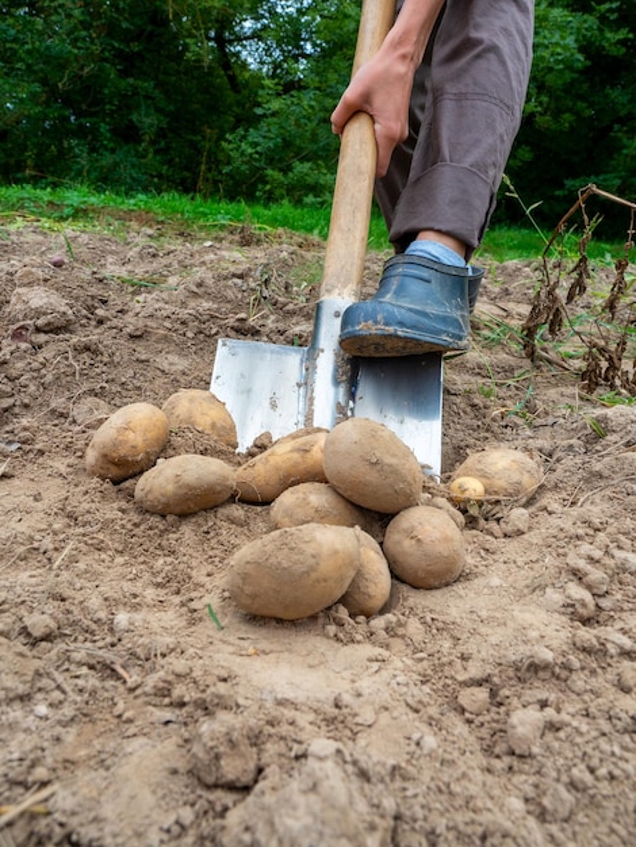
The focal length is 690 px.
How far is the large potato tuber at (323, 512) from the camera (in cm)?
49.5
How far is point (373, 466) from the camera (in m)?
0.49
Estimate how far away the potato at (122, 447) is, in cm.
56.9
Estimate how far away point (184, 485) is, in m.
0.53
